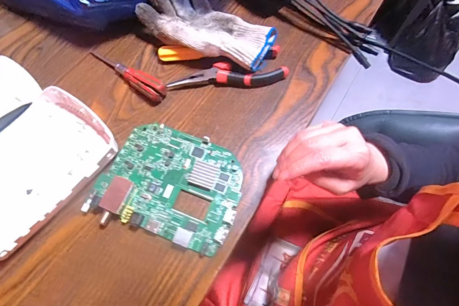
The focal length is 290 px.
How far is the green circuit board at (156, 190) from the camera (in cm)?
33.0
